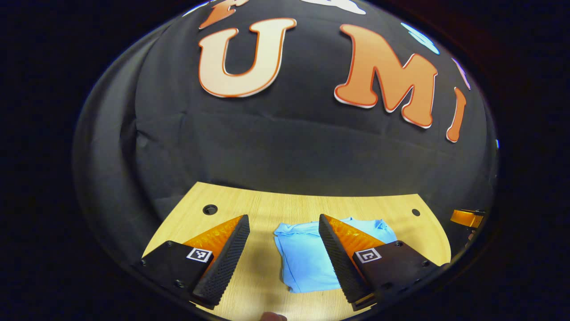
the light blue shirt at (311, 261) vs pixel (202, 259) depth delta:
22.7 cm.
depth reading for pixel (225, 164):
49.6 cm.
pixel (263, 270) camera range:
25.4 cm.
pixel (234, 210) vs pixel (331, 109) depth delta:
10.1 cm.
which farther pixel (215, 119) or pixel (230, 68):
Pixel (215, 119).
